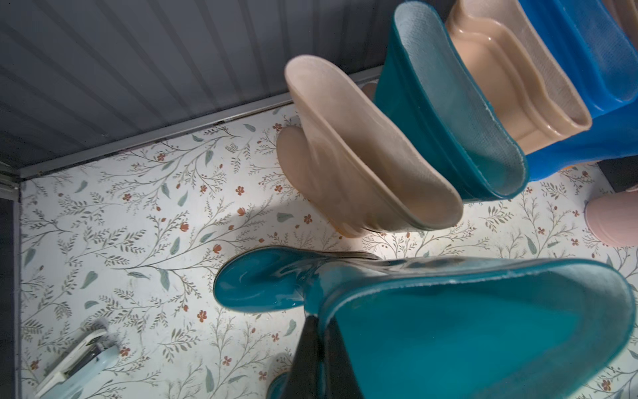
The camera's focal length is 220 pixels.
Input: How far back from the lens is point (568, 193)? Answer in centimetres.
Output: It's roughly 44.7 cm from the lens.
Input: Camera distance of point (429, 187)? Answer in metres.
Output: About 0.166 m from the camera.
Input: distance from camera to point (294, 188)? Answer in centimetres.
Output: Roughly 43.5 cm.
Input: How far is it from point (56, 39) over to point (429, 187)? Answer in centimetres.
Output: They're about 48.1 cm apart.
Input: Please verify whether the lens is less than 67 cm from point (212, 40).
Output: yes
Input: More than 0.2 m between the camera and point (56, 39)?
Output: yes
